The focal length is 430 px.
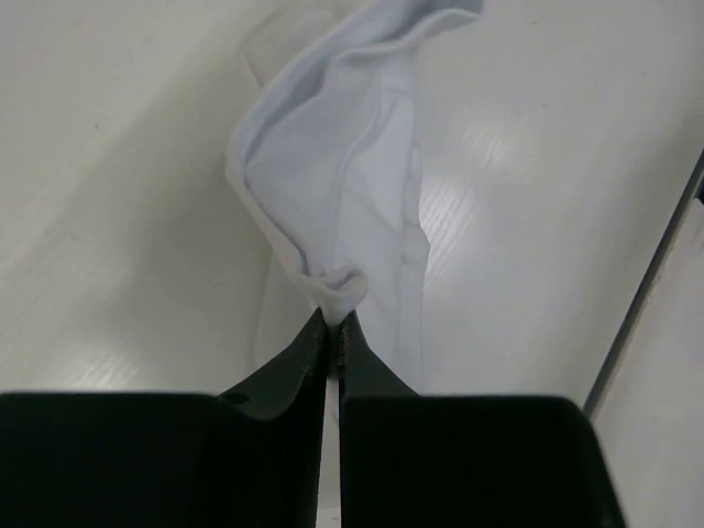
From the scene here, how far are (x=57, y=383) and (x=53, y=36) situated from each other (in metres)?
0.193

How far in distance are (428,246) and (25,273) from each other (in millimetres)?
254

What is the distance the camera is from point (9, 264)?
9.06 inches

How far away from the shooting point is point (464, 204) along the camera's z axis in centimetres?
34.2

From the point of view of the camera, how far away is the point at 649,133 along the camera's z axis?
16.92 inches

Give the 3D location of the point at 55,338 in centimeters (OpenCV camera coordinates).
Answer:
(-16.5, 3.9, 23.9)

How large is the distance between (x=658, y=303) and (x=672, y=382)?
8.5 centimetres

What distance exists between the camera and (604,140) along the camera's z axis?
0.405m

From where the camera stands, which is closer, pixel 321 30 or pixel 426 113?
pixel 321 30

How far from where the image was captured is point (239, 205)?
10.86 inches

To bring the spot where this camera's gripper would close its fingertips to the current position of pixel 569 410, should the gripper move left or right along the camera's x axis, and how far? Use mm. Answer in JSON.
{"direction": "right", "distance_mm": 23}

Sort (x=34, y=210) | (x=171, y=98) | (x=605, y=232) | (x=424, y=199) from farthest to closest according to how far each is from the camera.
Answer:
(x=605, y=232) → (x=424, y=199) → (x=171, y=98) → (x=34, y=210)

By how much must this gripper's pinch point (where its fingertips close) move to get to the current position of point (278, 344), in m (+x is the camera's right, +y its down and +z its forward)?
(-0.042, 0.034, 0.136)

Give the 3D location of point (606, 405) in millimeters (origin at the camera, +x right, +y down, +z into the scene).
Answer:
(237, 128, 399)

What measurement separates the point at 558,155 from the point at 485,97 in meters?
0.090

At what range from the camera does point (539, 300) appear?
374 millimetres

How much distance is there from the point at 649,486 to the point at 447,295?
307 millimetres

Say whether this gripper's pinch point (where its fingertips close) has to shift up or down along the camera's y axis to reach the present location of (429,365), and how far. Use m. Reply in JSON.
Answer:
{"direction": "down", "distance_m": 0.058}

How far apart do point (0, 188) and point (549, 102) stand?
1.330 ft

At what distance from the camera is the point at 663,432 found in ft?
1.416

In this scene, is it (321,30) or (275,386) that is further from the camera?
(321,30)

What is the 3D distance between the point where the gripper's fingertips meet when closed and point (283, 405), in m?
0.080

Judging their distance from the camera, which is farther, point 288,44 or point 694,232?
point 694,232

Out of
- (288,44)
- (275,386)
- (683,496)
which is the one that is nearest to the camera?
(275,386)

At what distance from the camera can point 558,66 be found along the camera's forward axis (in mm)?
383

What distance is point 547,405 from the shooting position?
0.114ft

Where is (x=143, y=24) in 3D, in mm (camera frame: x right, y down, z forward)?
(-124, -145, 254)
